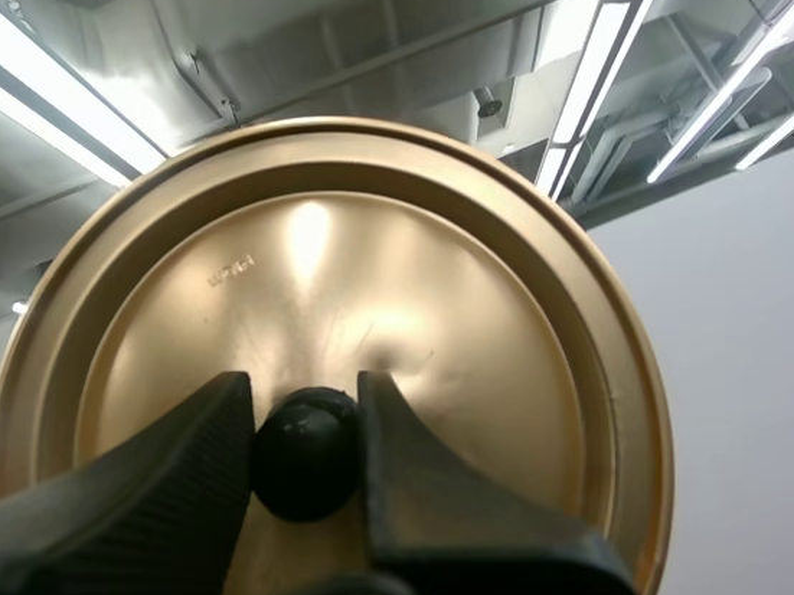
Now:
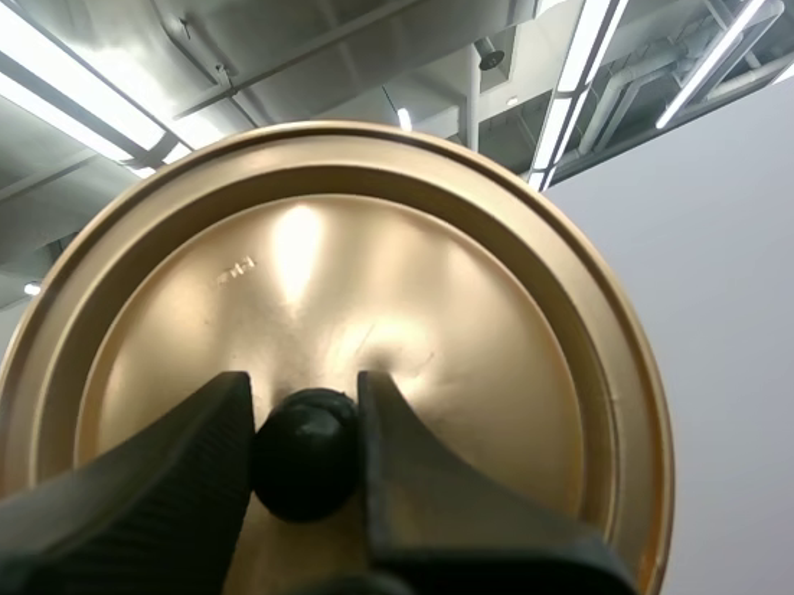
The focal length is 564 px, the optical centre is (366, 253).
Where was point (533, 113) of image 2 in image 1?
[529, 160]
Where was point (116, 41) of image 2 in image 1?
[125, 70]
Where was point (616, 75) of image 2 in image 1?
[609, 129]
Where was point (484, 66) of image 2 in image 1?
[483, 114]
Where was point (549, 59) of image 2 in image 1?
[546, 110]
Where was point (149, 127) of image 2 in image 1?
[151, 155]
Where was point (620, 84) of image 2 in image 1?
[613, 137]
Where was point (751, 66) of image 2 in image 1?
[740, 128]
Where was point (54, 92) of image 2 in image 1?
[61, 117]
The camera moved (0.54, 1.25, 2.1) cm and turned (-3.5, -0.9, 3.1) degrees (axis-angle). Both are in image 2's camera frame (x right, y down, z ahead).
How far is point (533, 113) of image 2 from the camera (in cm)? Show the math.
Match in image 1: (529, 160)
Lens distortion: small
With the camera's turn undone = (529, 160) rotated by (3.5, 0.9, -3.1) degrees = (534, 115)
Disparity in y = 115 - 113 = 2 px, too small to triangulate
Estimated depth ≈ 385.6 cm
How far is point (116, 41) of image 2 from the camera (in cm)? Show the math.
Match in image 1: (125, 70)
Lens distortion: small
With the camera's turn undone = (125, 70) rotated by (3.5, 0.9, -3.1) degrees = (120, 46)
Disparity in y = 46 - 41 = 5 px, too small to triangulate
Estimated depth ≈ 177.6 cm
